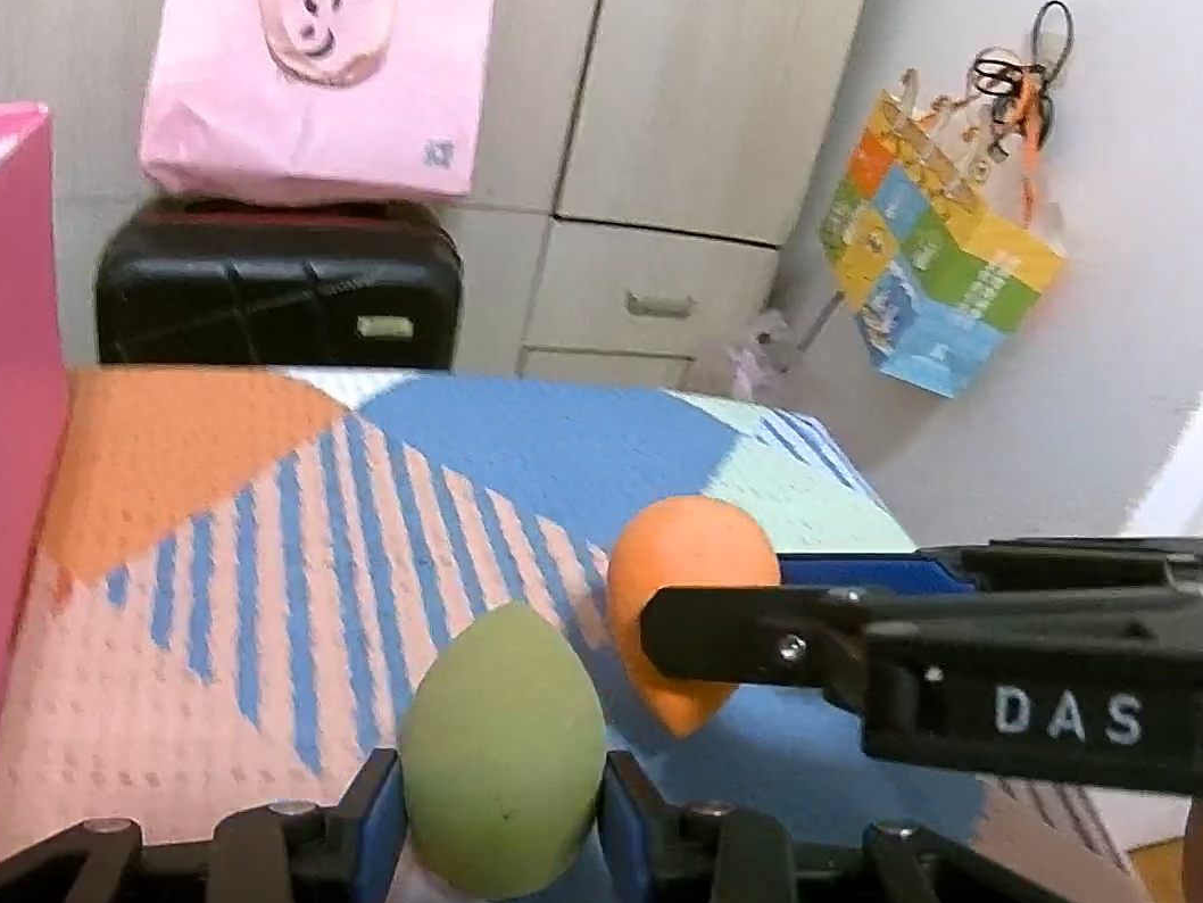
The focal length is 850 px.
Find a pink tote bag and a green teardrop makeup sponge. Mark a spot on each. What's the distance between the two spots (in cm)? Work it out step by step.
Pink tote bag: at (316, 73), depth: about 67.4 cm
Green teardrop makeup sponge: at (499, 751), depth: about 13.3 cm
Offset in the image plane: about 51.5 cm
Depth offset = 67.4 - 13.3 = 54.1 cm
Distance = sqrt(offset in the image plane^2 + depth offset^2) = sqrt(51.5^2 + 54.1^2) = 74.7 cm
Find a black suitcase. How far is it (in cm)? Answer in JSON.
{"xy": [197, 278], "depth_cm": 69.4}
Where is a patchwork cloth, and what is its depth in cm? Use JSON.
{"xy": [259, 555], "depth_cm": 23.7}
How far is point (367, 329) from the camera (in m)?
0.759
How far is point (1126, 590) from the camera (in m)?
0.108
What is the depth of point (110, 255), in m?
0.688
